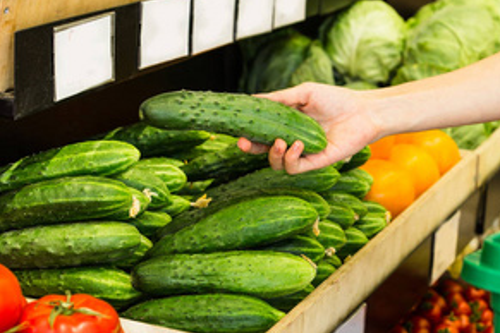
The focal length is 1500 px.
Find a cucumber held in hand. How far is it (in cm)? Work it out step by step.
Position in the image: (234, 117)
Opposite edges: (143, 103), (323, 131)
Size in pixels = sqrt((323 - 143)^2 + (131 - 103)^2) = 182 px
True size ≈ 17.2 cm
Depth = focal length * true size / size in pixels = 1500 * 17.2 / 182 = 141.8 cm
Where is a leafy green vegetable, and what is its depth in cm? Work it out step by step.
Position in the image: (284, 62)
Opposite edges: (244, 69), (329, 59)
Size in pixels = sqrt((329 - 244)^2 + (69 - 59)^2) = 86 px
True size ≈ 11.8 cm
Depth = focal length * true size / size in pixels = 1500 * 11.8 / 86 = 205.8 cm
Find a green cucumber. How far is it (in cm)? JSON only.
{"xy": [52, 205], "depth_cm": 138.3}
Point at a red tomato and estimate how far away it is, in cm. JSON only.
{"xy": [74, 332], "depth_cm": 117.7}
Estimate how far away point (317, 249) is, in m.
1.463
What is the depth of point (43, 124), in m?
1.619
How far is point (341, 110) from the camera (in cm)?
145.7
